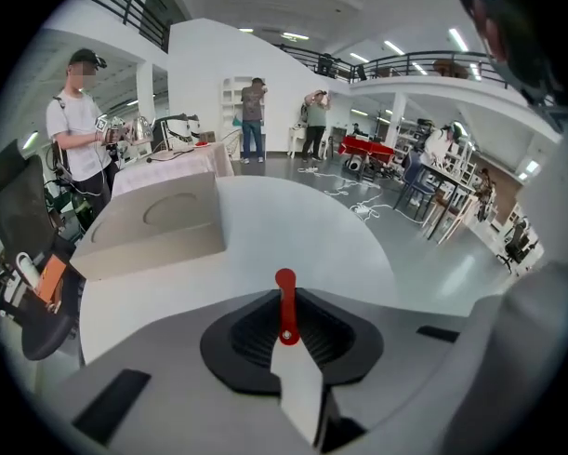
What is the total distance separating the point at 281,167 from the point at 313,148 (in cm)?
118.1

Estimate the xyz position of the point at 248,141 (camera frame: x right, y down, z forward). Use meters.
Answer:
(-0.698, -1.670, 2.443)

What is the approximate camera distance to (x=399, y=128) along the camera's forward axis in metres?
2.611

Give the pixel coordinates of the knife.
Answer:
(290, 349)

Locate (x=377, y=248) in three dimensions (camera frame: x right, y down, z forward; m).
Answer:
(0.147, 0.034, 0.194)

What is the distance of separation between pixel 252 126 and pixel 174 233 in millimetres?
2898

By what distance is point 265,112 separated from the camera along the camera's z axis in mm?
2550

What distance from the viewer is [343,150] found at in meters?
2.320

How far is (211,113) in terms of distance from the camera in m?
2.288

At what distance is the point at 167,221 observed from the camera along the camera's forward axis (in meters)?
0.144

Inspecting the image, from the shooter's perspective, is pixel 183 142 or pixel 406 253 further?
pixel 183 142

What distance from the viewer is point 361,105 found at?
4.532 metres

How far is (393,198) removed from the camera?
183.4 centimetres

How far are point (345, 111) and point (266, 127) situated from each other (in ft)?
14.945

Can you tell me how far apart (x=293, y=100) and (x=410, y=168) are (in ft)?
9.676

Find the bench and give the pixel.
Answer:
(299, 231)

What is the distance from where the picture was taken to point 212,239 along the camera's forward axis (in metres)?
0.157

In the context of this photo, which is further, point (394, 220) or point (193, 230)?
point (394, 220)

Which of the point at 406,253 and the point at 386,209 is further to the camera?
the point at 386,209
